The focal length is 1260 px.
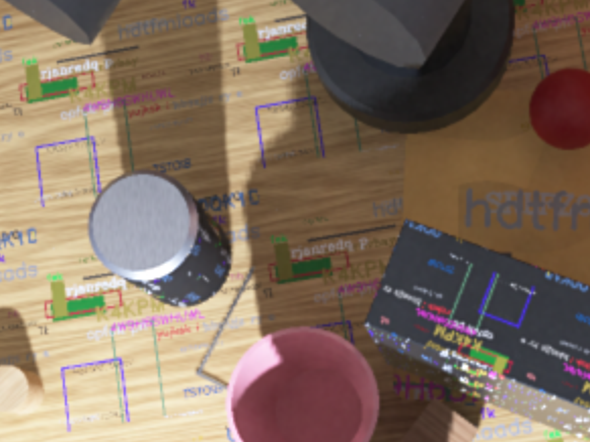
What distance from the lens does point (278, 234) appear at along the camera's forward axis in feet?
2.799

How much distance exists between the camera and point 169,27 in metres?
0.894

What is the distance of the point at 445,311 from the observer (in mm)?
620

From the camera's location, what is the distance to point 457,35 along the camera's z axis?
79.2cm

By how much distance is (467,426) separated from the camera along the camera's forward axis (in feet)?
2.540
